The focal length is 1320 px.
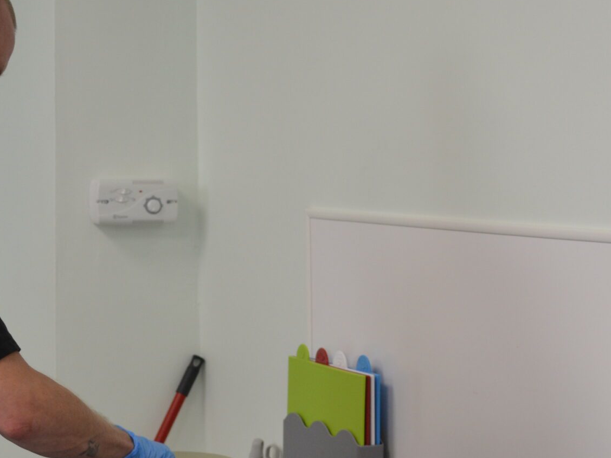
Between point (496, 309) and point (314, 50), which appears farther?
point (314, 50)

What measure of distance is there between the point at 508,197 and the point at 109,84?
1.13 m

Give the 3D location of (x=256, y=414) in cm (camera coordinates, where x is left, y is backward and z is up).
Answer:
(10, -258, -36)

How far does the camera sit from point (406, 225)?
208 cm

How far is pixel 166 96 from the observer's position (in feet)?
9.06

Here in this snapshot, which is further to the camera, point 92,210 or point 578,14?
point 92,210

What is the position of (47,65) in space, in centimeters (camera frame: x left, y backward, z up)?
(52, -269, 33)

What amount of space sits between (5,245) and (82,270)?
363 mm

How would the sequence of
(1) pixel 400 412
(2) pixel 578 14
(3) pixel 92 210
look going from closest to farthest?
(2) pixel 578 14 → (1) pixel 400 412 → (3) pixel 92 210

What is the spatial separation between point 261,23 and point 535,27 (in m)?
0.86

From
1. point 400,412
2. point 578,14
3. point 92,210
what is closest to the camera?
point 578,14

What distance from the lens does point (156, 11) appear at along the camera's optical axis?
9.00ft

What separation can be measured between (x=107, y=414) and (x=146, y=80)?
691mm

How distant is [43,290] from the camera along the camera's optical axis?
8.96ft

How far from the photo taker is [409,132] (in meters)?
2.07

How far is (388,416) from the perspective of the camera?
215cm

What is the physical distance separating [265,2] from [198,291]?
0.65 m

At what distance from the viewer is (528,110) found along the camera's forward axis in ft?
5.86

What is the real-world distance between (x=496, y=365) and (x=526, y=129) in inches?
13.2

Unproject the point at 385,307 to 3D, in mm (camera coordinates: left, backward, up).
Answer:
(-129, -2143, -128)

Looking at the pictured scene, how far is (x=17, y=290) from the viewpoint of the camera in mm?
2896

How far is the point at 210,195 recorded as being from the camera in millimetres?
2763

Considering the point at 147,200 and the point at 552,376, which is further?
the point at 147,200
